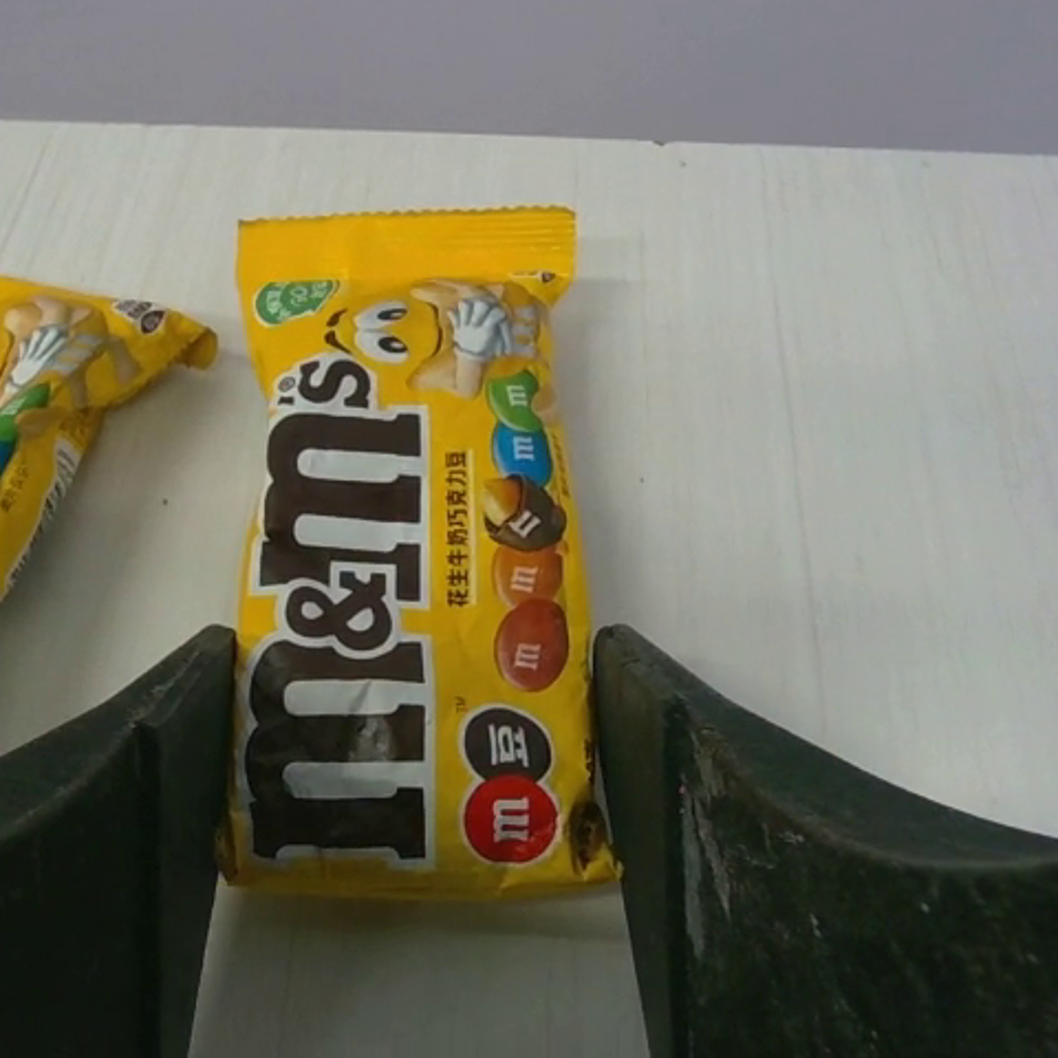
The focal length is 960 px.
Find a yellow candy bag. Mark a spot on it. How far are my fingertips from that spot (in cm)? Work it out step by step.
Where the fingertips would meet: at (417, 642), depth ~ 15.0 cm
Yellow candy bag: at (413, 699), depth ~ 12.7 cm
Ahead = object depth - fingertip depth = 12.7 - 15.0 = -2.3 cm
Right of the fingertips ~ 0.0 cm
Down from the fingertips ~ 0.5 cm
Straight-line distance = sqrt(ahead**2 + right**2 + down**2) = sqrt((-2.3)**2 + 0.0**2 + 0.5**2) = 2.4 cm
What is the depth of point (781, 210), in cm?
20.9
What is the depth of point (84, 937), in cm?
8.1
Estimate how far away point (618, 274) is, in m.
0.200
